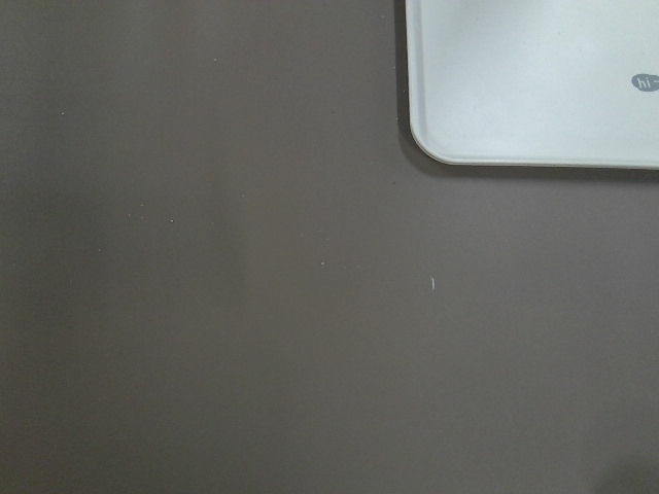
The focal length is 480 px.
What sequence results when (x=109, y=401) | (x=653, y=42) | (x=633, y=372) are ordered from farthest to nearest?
(x=653, y=42) > (x=633, y=372) > (x=109, y=401)

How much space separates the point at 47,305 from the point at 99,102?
153mm

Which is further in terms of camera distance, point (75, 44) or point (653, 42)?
point (653, 42)

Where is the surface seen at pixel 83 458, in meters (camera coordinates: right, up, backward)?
(-0.158, -0.135, -0.307)

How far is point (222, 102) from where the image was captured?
364 millimetres

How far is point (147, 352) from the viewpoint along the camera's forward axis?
324 mm

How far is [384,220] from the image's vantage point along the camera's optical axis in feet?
1.162

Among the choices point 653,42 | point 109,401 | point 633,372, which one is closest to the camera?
point 109,401

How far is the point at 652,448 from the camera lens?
334mm

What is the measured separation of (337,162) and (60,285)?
0.701 feet

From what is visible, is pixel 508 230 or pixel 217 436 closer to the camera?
pixel 217 436

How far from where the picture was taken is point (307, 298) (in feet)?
1.111

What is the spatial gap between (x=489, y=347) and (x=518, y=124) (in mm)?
174

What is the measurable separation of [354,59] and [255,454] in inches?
11.84

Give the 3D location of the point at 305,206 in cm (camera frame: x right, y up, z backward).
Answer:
(-1.8, 3.2, -35.2)

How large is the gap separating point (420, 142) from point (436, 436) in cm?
21.1

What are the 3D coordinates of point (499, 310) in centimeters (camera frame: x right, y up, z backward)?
(12.3, -4.4, -34.7)

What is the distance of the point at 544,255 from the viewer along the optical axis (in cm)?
35.7

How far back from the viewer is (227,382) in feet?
1.061

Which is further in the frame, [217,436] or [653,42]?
[653,42]

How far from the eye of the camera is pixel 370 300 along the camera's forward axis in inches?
13.45

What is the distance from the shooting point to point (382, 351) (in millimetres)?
335

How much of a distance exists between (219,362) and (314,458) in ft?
0.294
